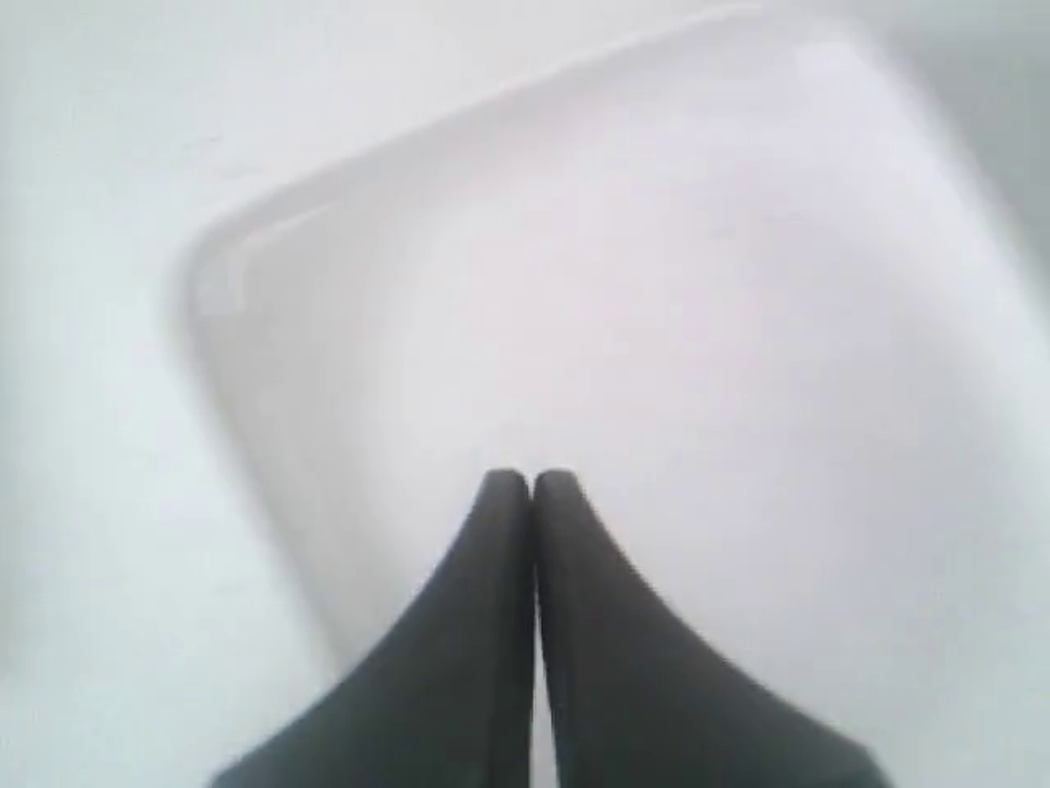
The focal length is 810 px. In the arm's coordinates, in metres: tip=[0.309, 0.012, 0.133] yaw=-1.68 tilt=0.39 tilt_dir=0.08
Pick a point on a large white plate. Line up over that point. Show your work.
Large white plate: pixel (701, 271)
Going straight down, the gripper lands at: (545, 477)
Offset right in the picture ~ 0.048 m
Offset up in the picture ~ 0.066 m
Picture right, in the arm's axes = (cos(yaw), sin(yaw)) = (cos(-1.68), sin(-1.68)) = (-0.109, -0.994)
Picture up, in the arm's axes = (-sin(yaw), cos(yaw)) = (0.994, -0.109)
Move = offset right * picture right + offset up * picture up = 0.048 * (-0.109, -0.994) + 0.066 * (0.994, -0.109) = (0.060, -0.055) m
Goal = tip + move = (0.309, 0.012) + (0.060, -0.055) = (0.369, -0.043) m
Length of the move = sqrt(0.060**2 + (-0.055)**2) = 0.081 m
Lined up before the move (within 0.02 m)? 0.081 >= 0.02, so no
